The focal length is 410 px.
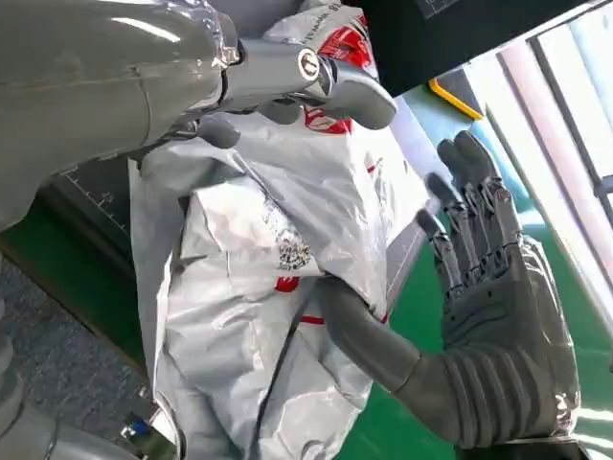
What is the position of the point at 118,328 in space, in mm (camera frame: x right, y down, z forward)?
(-116, 60, 246)

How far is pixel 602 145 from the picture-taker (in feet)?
8.07

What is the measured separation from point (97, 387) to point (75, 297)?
2.502 ft

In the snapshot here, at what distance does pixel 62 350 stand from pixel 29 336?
0.07m

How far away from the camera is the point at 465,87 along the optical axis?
0.58m

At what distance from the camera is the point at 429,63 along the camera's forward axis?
0.37 m

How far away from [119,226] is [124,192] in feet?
0.07

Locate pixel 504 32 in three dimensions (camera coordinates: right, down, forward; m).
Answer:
(0.154, -0.155, 0.323)

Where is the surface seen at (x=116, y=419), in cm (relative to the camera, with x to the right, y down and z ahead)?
(-41.7, 41.4, 87.6)

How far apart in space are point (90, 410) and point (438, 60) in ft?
3.02

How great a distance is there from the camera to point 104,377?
2.873 feet

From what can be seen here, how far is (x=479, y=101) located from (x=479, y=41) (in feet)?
0.95

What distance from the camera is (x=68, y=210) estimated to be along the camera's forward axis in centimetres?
23.0

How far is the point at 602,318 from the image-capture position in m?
0.88

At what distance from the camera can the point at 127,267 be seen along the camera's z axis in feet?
0.81

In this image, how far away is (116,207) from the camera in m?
0.25

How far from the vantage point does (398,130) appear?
44.2cm
